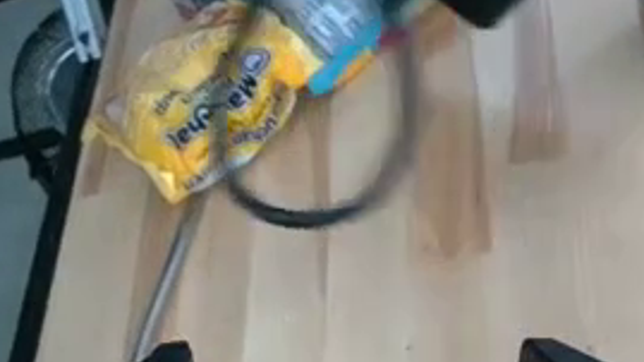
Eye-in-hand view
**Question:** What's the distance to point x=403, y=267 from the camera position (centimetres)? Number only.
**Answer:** 39.6

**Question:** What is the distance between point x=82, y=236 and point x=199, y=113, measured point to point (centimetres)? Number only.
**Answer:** 12.0

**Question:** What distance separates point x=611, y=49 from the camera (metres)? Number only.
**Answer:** 0.422

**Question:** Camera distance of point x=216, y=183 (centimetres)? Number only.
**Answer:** 47.0

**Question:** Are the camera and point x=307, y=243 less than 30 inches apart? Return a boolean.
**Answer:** True

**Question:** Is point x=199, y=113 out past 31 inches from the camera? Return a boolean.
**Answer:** False

